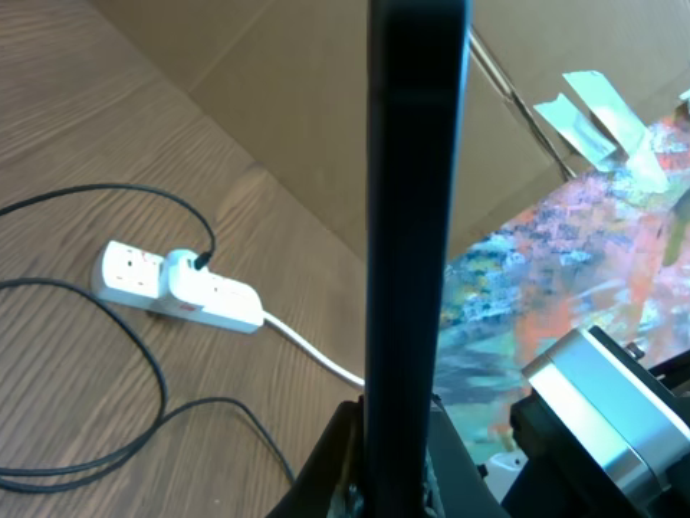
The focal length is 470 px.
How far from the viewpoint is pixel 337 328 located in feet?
2.60

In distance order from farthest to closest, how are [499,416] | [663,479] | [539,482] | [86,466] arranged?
[499,416]
[86,466]
[539,482]
[663,479]

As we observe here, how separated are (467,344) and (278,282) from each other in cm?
63.5

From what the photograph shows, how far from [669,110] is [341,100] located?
61.7cm

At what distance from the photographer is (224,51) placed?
2.724ft

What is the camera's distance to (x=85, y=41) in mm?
719

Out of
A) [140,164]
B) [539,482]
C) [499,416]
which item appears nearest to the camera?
[539,482]

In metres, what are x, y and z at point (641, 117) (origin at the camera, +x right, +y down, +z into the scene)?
(0.562, -0.268, 0.845)

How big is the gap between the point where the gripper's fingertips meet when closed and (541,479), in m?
0.11

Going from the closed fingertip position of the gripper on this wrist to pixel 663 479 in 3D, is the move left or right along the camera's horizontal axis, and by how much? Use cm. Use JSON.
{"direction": "right", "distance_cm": 7.5}

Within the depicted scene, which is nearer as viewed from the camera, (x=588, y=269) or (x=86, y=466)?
(x=86, y=466)

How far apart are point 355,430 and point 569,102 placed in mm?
923

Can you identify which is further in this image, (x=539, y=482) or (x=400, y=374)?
(x=539, y=482)

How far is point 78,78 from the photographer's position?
2.153 feet

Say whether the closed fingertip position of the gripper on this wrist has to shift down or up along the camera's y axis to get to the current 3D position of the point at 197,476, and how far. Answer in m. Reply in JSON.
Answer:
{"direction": "down", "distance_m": 0.172}

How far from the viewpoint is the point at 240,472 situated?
1.592 ft

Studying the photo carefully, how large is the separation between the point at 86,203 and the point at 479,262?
2.576ft

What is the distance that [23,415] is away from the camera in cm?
37.2

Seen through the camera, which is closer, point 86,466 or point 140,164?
point 86,466

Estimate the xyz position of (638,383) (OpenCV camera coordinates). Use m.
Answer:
(0.079, 0.033, 0.120)

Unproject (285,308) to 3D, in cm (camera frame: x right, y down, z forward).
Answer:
(-8.9, 7.5, 71.2)

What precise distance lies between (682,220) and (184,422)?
105.9cm

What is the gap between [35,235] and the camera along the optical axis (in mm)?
470

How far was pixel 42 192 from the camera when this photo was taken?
50.5 centimetres

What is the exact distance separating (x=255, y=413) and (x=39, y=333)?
9.27 inches

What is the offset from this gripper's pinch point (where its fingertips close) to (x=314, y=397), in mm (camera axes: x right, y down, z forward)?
(-46, 156, 549)

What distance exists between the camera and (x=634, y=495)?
0.11 metres
